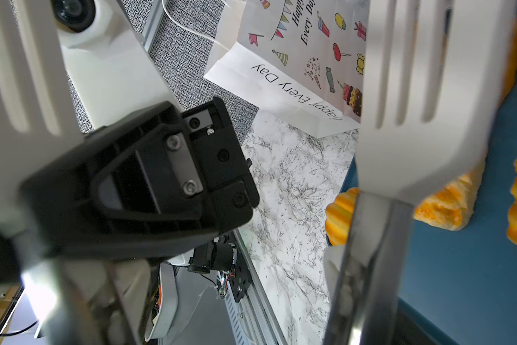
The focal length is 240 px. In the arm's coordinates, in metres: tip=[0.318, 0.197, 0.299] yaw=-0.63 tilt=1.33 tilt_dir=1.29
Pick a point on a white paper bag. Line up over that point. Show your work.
White paper bag: pixel (301, 36)
Spot straight below the gripper: (491, 317)
Error right in the picture ~ -0.012 m
Error up in the picture ~ 0.322 m
Picture right, in the arm's axes = (cos(yaw), sin(yaw)) = (cos(-0.63), sin(-0.63)) = (0.808, -0.589)
Picture up, in the arm's axes = (-sin(yaw), cos(yaw)) = (0.589, 0.808)
Move = error right * picture right + error up * picture up = -0.012 * (0.808, -0.589) + 0.322 * (0.589, 0.808) = (0.180, 0.267) m
Target = tip + move = (0.318, 0.197) + (0.180, 0.267) = (0.498, 0.464) m
Distance to move = sqrt(0.180**2 + 0.267**2) = 0.322 m
Lined up before moving (within 0.02 m)? 0.322 >= 0.02, so no
